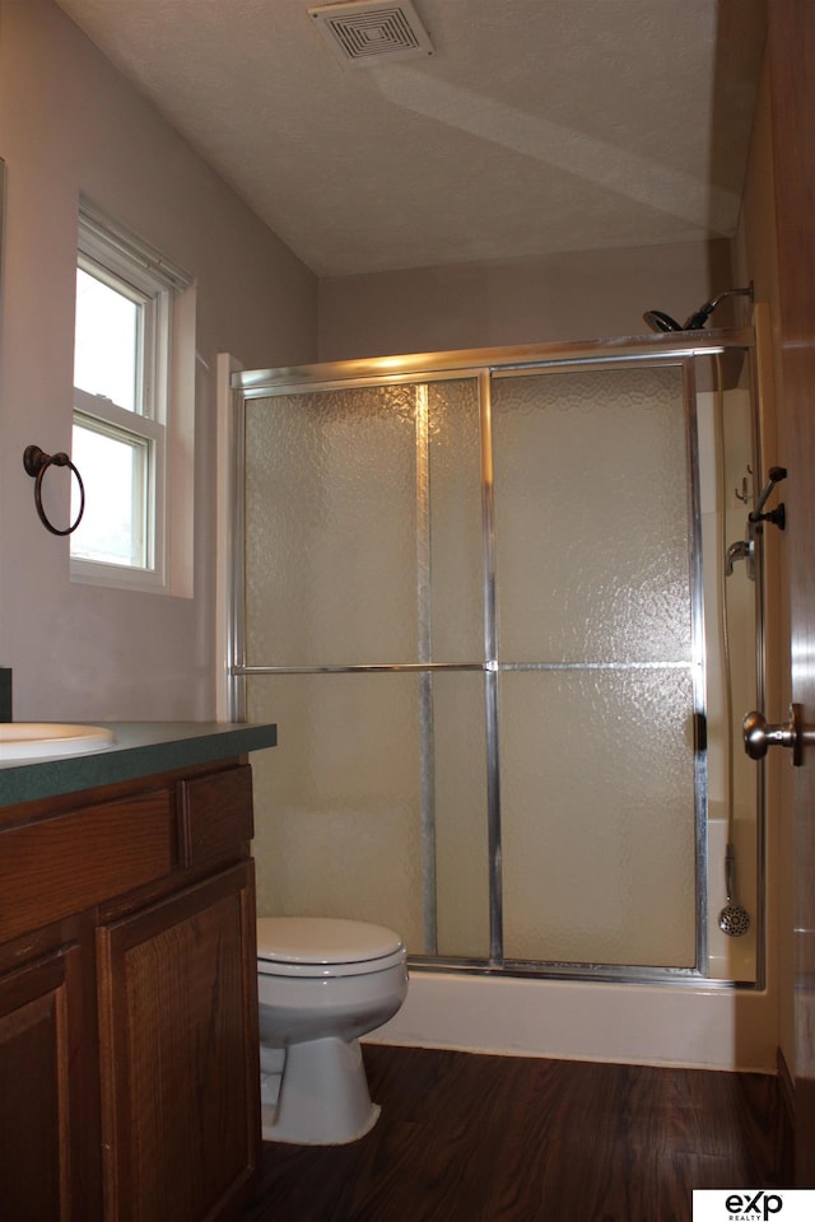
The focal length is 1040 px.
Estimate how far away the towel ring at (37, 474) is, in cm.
214.1
